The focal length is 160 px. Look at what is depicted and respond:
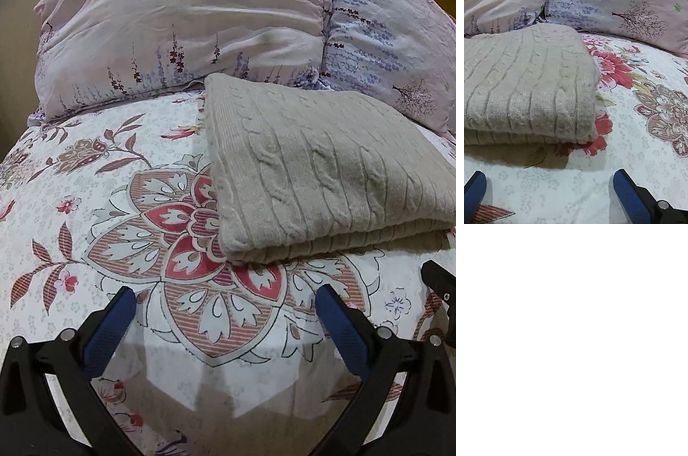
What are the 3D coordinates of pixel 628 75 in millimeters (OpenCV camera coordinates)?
(79, -56, 226)

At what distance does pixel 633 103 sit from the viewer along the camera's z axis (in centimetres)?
18.2

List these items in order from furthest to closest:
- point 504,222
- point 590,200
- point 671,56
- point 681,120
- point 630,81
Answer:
1. point 671,56
2. point 630,81
3. point 681,120
4. point 590,200
5. point 504,222

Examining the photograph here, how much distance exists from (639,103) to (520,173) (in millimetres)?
151

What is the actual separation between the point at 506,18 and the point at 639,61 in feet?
0.907

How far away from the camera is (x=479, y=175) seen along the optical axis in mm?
86

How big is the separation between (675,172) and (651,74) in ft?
0.567

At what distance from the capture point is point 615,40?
324 mm

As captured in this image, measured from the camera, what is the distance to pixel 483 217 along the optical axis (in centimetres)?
7.7

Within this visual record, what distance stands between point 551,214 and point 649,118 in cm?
14.1

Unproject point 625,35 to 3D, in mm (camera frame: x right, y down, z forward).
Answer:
(127, -190, 350)

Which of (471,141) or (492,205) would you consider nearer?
(492,205)

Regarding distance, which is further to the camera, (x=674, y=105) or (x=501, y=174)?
(x=674, y=105)

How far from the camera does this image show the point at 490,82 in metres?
0.096

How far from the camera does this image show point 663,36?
32.9 cm

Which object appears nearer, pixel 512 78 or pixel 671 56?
pixel 512 78

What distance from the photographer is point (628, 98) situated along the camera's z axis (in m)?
0.187

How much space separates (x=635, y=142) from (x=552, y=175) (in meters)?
0.082

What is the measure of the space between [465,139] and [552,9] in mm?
331

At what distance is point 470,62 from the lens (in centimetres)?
11.5

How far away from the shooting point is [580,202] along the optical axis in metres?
0.097

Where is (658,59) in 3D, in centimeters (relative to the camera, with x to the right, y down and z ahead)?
(18.4, -11.8, 30.4)

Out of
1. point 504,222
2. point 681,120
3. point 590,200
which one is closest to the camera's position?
point 504,222
